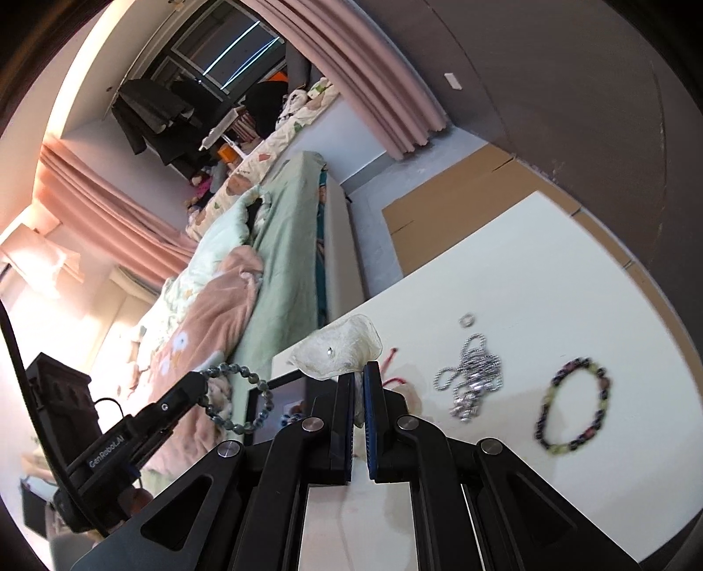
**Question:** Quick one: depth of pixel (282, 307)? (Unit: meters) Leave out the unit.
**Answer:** 0.533

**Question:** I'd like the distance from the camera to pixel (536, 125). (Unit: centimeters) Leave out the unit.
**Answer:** 57.1

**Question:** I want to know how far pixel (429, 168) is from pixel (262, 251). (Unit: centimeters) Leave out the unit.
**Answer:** 101.6

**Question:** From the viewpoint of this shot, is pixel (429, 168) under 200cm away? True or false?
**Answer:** True.

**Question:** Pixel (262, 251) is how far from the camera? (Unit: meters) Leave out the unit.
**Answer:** 0.769

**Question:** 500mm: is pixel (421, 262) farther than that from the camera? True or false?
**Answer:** True.

